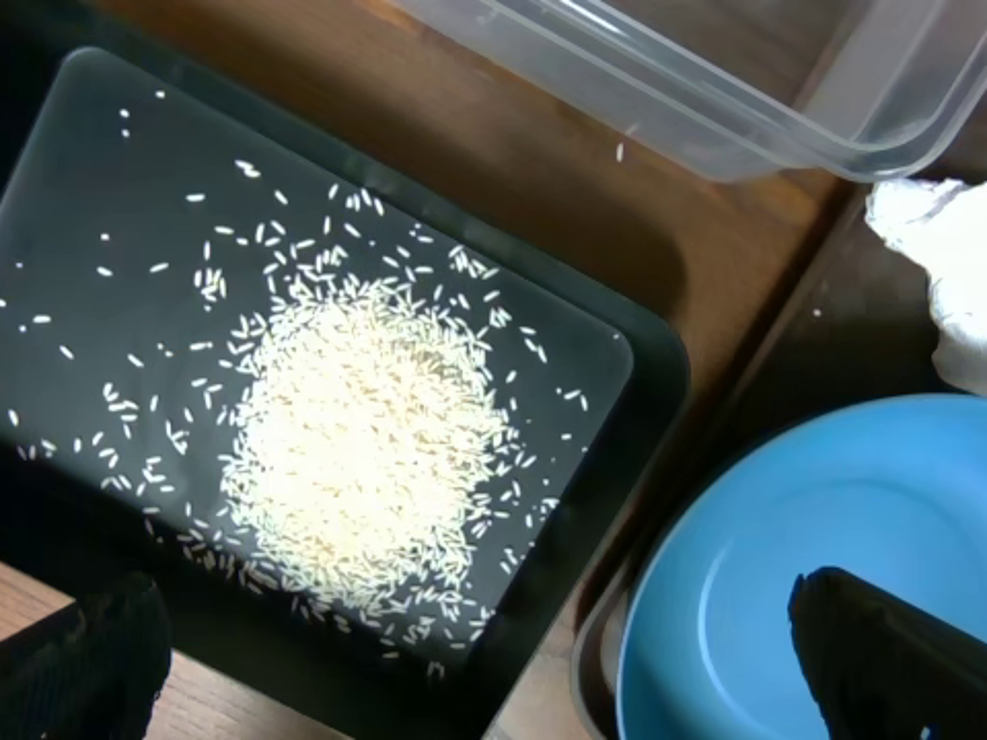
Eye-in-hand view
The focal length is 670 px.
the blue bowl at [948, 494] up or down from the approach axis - Down
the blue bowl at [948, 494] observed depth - 26 centimeters
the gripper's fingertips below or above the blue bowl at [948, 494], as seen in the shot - Below
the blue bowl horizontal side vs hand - Right
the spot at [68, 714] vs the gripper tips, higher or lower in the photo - Lower
